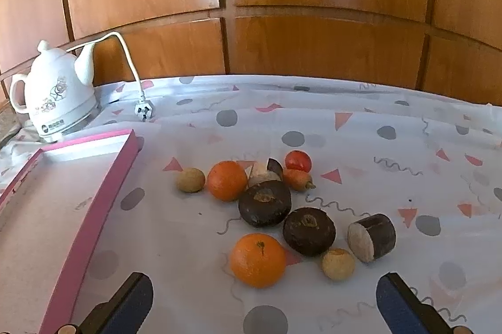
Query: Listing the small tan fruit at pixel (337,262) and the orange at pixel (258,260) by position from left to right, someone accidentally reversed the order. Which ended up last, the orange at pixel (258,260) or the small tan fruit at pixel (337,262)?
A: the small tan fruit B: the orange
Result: B: the orange
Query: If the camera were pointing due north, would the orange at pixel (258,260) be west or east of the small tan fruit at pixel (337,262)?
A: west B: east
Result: A: west
